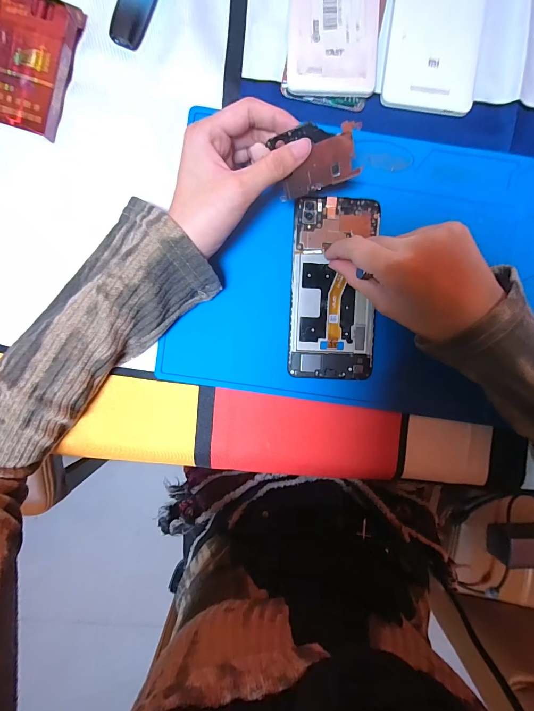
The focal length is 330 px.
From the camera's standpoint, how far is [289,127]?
0.722ft

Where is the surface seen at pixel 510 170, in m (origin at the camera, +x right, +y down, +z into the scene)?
(0.206, -0.156, 0.277)

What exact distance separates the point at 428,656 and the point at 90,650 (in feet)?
4.413

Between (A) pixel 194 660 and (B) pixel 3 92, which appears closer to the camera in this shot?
(A) pixel 194 660

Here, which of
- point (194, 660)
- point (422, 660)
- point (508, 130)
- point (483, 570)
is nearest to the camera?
point (194, 660)

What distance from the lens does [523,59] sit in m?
0.270

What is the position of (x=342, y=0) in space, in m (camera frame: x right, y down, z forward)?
(0.060, -0.282, 0.260)

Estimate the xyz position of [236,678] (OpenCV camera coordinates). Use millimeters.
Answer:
(-16, 167, 169)

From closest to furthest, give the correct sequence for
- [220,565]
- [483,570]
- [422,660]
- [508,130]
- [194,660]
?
[194,660]
[422,660]
[508,130]
[220,565]
[483,570]

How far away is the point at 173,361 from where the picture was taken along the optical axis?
28.1 centimetres

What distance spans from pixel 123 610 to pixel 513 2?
1657 mm

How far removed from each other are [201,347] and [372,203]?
18.9 centimetres

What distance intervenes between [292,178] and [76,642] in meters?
1.520

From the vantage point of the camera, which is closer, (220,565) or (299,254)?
(299,254)

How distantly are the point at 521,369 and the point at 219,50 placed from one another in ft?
1.109

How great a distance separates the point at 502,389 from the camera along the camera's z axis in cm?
23.3

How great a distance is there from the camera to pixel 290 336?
277 mm

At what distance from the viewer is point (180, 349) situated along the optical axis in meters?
0.281

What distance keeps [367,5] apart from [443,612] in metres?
0.847

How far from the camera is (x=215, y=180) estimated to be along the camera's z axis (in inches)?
8.47

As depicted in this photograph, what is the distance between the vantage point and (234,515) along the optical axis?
392 mm

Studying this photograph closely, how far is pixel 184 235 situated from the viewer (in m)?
0.222

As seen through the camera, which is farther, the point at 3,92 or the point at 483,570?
the point at 483,570
